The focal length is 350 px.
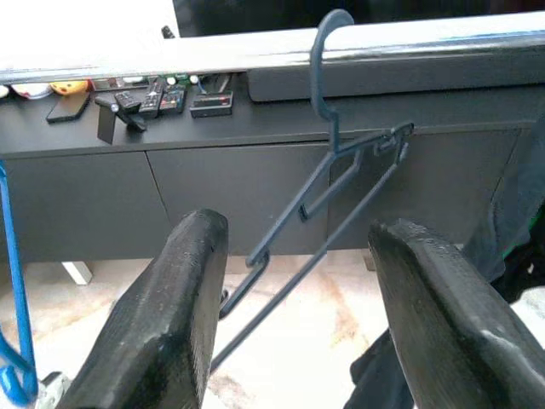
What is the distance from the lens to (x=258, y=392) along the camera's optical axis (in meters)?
0.807

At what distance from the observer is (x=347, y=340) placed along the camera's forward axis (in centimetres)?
88.3

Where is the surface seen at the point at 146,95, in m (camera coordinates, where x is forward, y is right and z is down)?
(0.826, -0.308, -0.258)

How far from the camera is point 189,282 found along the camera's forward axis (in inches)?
2.51

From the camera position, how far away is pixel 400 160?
65.6cm

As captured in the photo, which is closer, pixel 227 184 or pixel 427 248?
pixel 427 248

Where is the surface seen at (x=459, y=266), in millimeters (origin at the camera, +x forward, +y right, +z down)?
(67, 35, 12)

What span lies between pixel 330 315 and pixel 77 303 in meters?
0.744

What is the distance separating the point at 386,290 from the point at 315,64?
5.91 inches

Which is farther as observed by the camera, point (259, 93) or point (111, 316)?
point (259, 93)

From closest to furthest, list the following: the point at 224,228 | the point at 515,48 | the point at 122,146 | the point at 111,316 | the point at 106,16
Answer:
the point at 111,316 → the point at 224,228 → the point at 515,48 → the point at 122,146 → the point at 106,16

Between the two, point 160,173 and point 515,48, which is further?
point 160,173

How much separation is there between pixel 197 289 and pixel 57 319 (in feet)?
3.791

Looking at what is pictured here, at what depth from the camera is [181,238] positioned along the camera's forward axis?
0.076 meters

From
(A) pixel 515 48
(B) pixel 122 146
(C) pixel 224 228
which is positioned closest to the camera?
(C) pixel 224 228

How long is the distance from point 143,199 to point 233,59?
0.610m

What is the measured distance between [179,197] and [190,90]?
0.928 ft

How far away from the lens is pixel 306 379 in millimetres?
821

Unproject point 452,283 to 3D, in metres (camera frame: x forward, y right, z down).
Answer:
(0.064, 0.032, 0.015)

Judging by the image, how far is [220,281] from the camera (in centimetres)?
8.6

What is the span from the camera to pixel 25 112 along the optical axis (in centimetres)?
84.4

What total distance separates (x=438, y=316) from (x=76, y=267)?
1140 millimetres

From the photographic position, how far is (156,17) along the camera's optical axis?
0.881 metres
